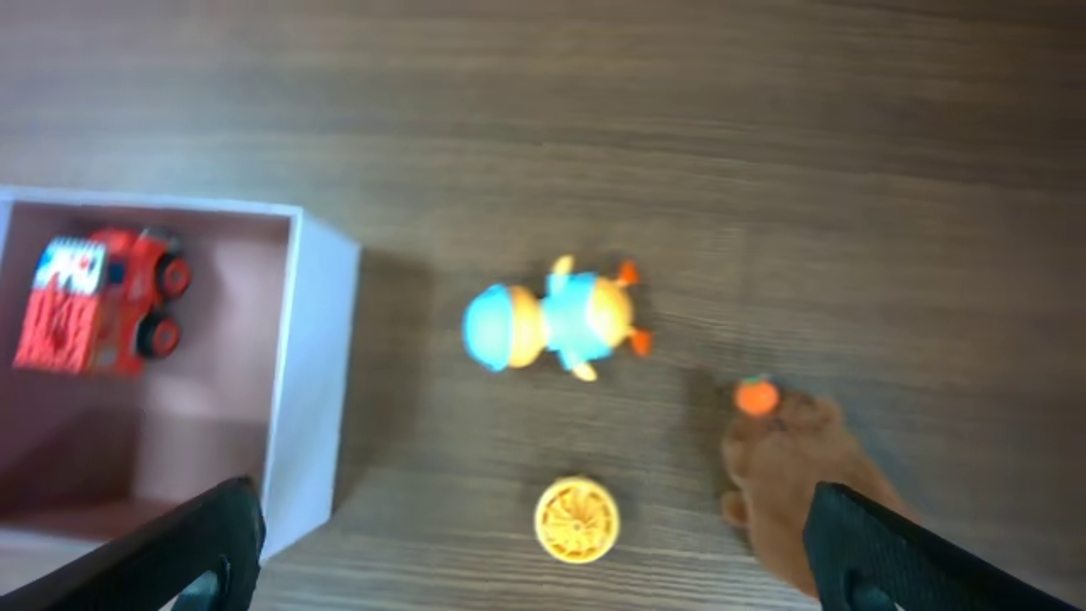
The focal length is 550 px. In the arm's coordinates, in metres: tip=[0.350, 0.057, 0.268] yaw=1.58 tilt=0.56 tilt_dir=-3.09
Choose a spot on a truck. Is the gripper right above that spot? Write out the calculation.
Truck: pixel (100, 302)
Where the gripper would land: (549, 408)
Error right in the image ≈ -0.272 m
Error up in the image ≈ 0.063 m
Image right, in the arm's axes = (cos(yaw), sin(yaw)) = (cos(1.58), sin(1.58)) = (-0.009, 1.000)
Image up, in the arm's axes = (-sin(yaw), cos(yaw)) = (-1.000, -0.009)
Move = error right × image right + error up × image up = -0.272 × (-0.009, 1.000) + 0.063 × (-1.000, -0.009) = (-0.061, -0.273) m
Target = tip + move = (0.350, 0.057) + (-0.061, -0.273) = (0.289, -0.216) m
Length of the move = √((-0.061)² + (-0.273)²) = 0.280 m
Lined up (within 0.02 m)? 0.280 ≥ 0.02, so no
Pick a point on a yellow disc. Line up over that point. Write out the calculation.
Yellow disc: pixel (576, 516)
Where the gripper would land: (549, 408)
Error right in the image ≈ 0.017 m
Error up in the image ≈ -0.064 m
Image right, in the arm's axes = (cos(yaw), sin(yaw)) = (cos(1.58), sin(1.58)) = (-0.009, 1.000)
Image up, in the arm's axes = (-sin(yaw), cos(yaw)) = (-1.000, -0.009)
Move = error right × image right + error up × image up = 0.017 × (-0.009, 1.000) + (-0.064) × (-1.000, -0.009) = (0.064, 0.018) m
Target = tip + move = (0.350, 0.057) + (0.064, 0.018) = (0.414, 0.075) m
Length of the move = √(0.064² + 0.018²) = 0.066 m
Lined up to begin with (within 0.02 m)? 0.066 ≥ 0.02, so no
